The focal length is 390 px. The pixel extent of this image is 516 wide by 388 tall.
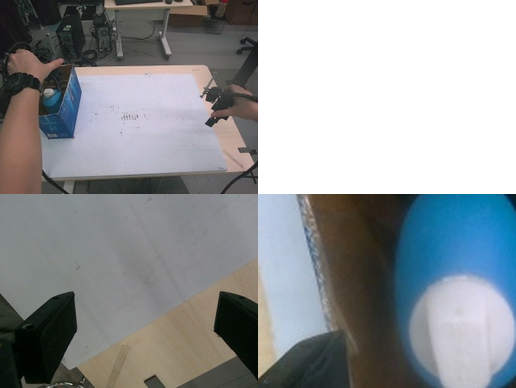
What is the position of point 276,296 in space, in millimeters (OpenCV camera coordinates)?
(-92, 6, 351)

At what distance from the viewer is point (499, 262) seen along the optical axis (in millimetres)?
129

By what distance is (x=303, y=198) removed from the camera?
146mm

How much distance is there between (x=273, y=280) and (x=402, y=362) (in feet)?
0.56

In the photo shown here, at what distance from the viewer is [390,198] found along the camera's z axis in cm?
24.4

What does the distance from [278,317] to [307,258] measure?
2.38 inches

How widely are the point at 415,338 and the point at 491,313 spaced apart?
26mm

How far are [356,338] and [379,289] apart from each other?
42mm

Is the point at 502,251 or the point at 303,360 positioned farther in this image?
the point at 502,251

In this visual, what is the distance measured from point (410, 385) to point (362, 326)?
69 mm

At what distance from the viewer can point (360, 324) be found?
0.17 metres

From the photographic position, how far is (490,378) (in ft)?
0.37

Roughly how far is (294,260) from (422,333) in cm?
24.1

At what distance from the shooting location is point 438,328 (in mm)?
111

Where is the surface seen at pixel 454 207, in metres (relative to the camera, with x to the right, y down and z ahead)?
(0.024, -0.029, 0.137)

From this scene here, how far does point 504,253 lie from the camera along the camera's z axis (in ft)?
0.43

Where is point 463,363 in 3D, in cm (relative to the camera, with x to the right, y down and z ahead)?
(2.3, 2.1, 11.1)

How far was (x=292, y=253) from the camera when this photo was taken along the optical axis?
13.30 inches

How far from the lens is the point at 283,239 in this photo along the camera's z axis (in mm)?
337
